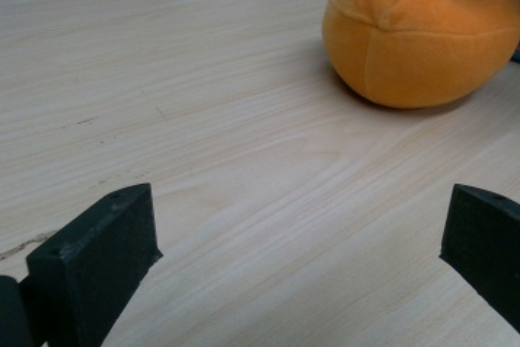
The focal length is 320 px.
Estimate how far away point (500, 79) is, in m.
0.280
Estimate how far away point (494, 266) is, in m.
0.072
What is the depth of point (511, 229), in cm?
6.9
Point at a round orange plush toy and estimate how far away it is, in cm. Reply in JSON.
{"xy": [417, 50], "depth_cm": 19.5}
